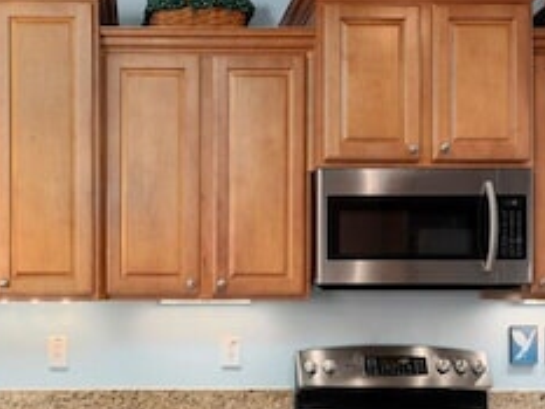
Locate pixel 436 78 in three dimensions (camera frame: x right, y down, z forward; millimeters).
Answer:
(545, -422, 2916)

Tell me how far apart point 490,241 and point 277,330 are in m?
0.84

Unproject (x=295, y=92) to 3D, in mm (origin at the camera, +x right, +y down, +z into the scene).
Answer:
(69, -387, 2910)

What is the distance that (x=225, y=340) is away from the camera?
3.06m

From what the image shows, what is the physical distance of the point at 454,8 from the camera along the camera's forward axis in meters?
2.96

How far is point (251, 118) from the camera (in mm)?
2875

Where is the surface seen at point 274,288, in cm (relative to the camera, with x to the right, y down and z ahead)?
(0, 30, 282)

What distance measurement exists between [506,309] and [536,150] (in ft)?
2.12

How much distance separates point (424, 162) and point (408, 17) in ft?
1.64

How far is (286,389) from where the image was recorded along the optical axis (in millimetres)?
3077

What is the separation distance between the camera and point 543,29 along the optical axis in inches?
122

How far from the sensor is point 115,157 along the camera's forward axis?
2.77m

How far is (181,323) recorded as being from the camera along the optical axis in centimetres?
305

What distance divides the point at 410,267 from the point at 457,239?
0.20 meters

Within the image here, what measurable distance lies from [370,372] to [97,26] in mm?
1626

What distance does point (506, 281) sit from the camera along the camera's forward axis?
289 centimetres

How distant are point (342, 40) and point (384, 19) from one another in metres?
0.16

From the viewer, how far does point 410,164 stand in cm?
289
